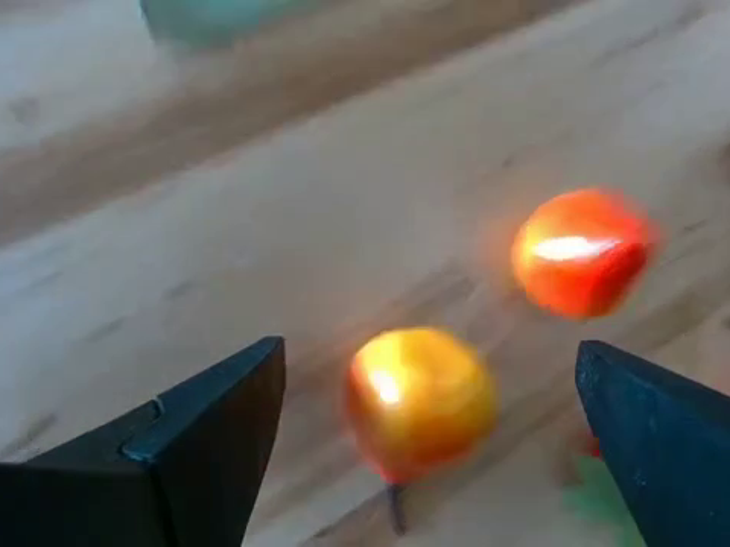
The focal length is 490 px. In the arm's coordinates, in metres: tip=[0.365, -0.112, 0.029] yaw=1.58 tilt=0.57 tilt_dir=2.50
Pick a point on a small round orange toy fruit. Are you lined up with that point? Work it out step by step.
Small round orange toy fruit: pixel (584, 243)
Spot straight below the gripper: (428, 363)
Error right in the picture: about 0.032 m
Error up in the picture: about 0.027 m
Picture right, in the arm's axes = (cos(yaw), sin(yaw)) = (cos(1.58), sin(1.58)) = (-0.009, 1.000)
Picture up, in the arm's axes = (-sin(yaw), cos(yaw)) = (-1.000, -0.009)
Move = error right * picture right + error up * picture up = 0.032 * (-0.009, 1.000) + 0.027 * (-1.000, -0.009) = (-0.027, 0.032) m
Target = tip + move = (0.365, -0.112) + (-0.027, 0.032) = (0.338, -0.080) m
Length of the move = sqrt((-0.027)^2 + 0.032^2) = 0.042 m
Lined up (within 0.02 m)? 0.042 >= 0.02, so no
